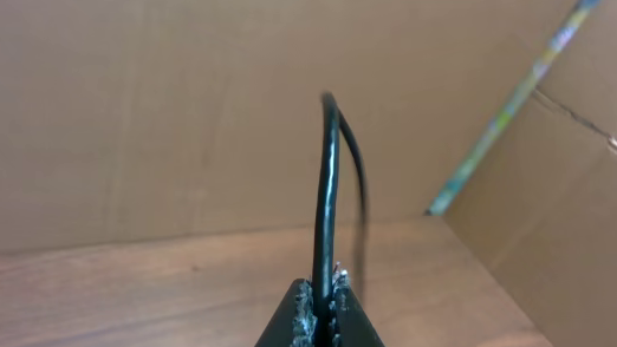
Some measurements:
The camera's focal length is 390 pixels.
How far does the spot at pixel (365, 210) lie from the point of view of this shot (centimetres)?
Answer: 98.0 cm.
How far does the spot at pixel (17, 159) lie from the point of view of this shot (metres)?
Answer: 0.543 m.
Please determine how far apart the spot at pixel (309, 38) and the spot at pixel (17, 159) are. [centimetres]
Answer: 45.1 cm.
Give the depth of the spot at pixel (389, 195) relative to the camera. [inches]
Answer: 38.6 in.
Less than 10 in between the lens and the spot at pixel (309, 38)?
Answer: No.
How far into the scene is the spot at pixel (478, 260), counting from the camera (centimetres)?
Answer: 104.1 cm.
